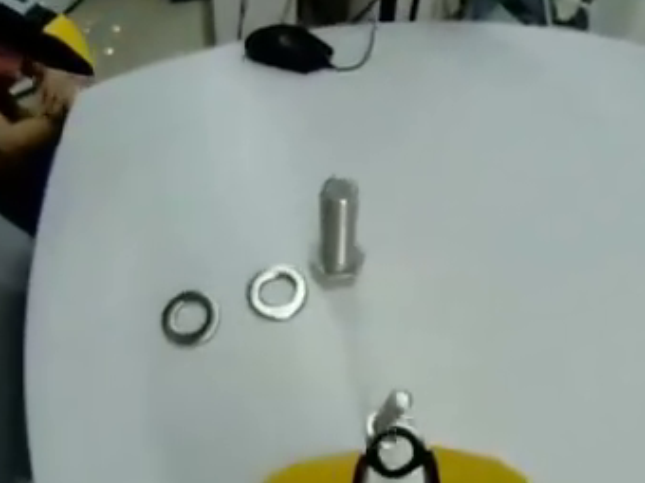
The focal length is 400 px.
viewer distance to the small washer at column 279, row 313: 22 cm.
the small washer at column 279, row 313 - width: 3 cm.
